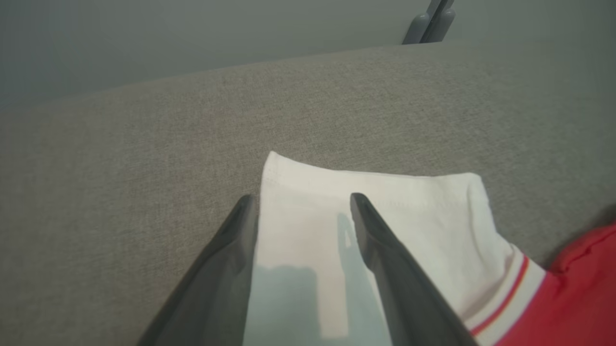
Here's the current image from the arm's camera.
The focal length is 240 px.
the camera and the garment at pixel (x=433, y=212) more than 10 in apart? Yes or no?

No

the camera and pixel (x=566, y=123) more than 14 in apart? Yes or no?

No

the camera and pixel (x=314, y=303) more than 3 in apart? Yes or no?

Yes

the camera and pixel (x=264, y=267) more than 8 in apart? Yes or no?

No

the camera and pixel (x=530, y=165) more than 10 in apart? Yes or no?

No

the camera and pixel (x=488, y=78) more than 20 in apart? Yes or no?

No

